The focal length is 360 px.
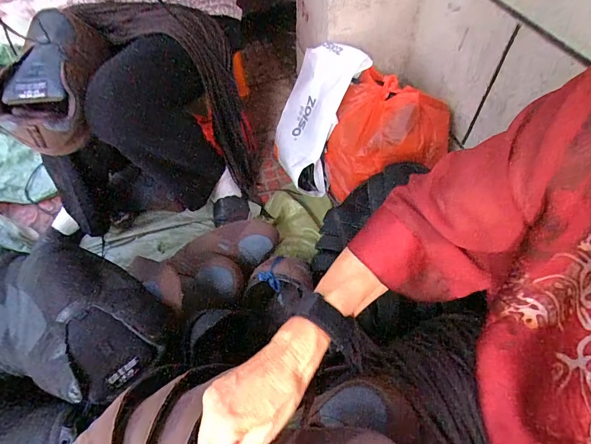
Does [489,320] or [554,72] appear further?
[554,72]

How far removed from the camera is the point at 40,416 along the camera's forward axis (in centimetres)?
43.8

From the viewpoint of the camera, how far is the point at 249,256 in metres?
0.745

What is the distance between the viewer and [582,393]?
237mm

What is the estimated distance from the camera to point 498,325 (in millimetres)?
335

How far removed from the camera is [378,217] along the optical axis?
348mm

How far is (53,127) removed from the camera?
51.9 cm

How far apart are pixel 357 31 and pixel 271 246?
1.928 feet

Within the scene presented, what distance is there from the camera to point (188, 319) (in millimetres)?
574

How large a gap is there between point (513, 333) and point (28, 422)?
1.800 ft

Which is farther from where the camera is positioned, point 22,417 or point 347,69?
point 347,69

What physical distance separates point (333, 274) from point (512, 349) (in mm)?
172

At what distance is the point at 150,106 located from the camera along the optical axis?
0.726 metres

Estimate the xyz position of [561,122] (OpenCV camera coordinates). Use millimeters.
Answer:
(159, -60, 215)

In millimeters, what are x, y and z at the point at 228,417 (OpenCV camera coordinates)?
(-50, 146, 268)

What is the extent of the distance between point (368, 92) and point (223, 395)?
0.719 metres

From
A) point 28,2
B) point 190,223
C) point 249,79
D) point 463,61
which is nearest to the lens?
point 463,61

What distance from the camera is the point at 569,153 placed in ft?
0.694

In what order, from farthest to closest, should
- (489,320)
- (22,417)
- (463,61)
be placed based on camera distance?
(463,61), (22,417), (489,320)

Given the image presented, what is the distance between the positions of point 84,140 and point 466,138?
0.771 m

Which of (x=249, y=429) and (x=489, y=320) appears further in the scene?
(x=489, y=320)

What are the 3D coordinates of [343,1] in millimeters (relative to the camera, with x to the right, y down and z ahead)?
(107, -494, 805)

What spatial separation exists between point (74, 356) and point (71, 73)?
39.2 cm
